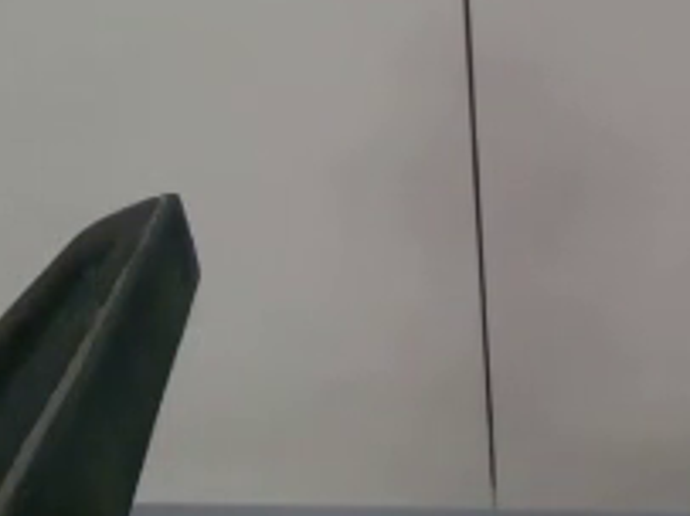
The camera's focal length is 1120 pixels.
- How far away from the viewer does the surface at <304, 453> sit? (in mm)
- 712 mm
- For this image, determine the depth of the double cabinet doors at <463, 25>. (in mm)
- 506 mm
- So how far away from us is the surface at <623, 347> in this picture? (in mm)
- 619 mm
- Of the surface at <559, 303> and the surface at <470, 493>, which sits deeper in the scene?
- the surface at <470, 493>
